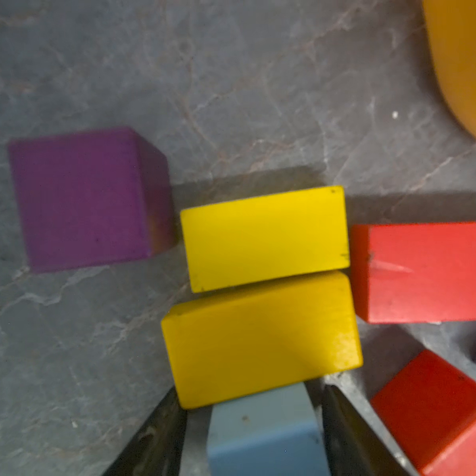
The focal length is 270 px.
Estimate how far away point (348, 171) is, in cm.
9.3
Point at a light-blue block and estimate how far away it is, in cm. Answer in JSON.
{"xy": [265, 437], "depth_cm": 7.3}
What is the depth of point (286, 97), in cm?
9.0
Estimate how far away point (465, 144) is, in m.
0.09
